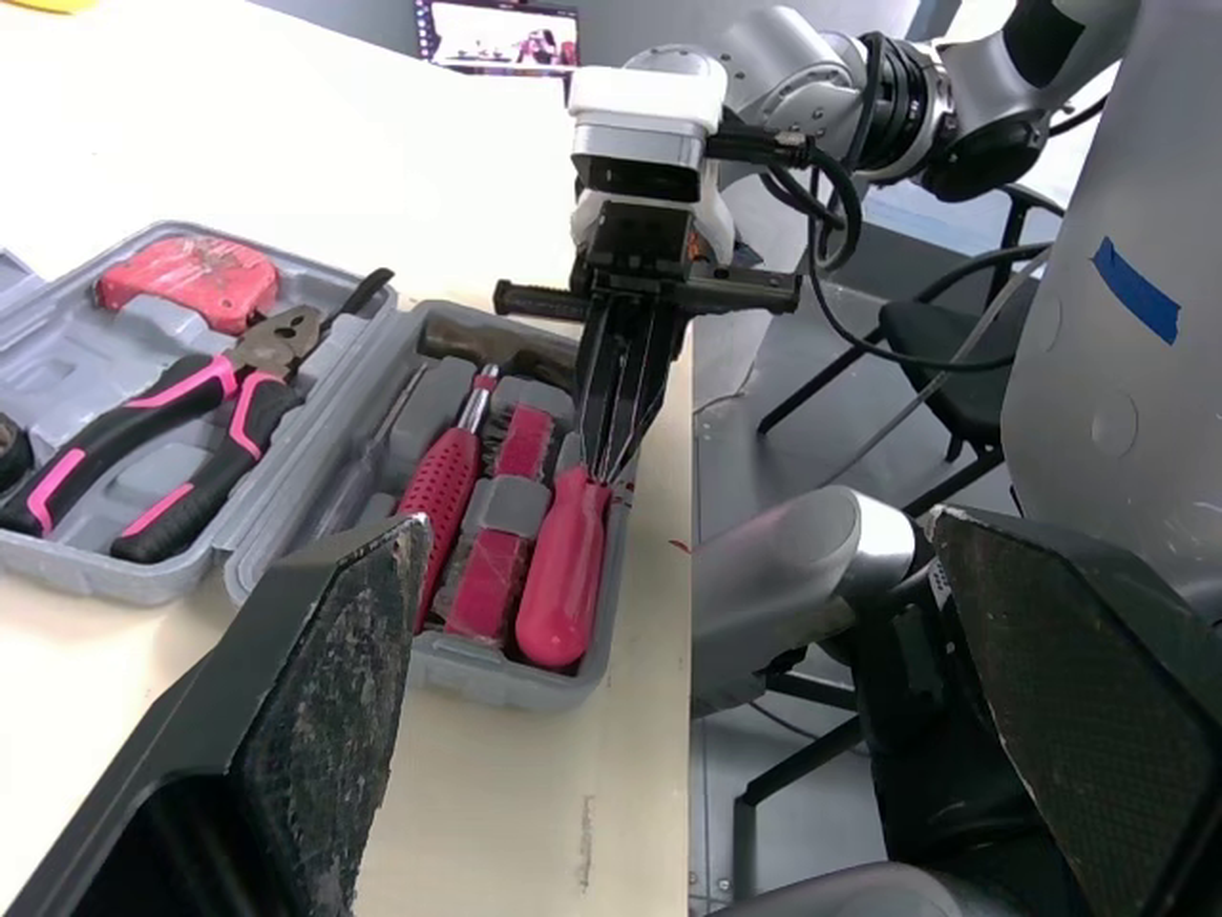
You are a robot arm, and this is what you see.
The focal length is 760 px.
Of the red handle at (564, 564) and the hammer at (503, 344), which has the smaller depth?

red handle

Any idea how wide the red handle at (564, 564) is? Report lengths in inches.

0.9

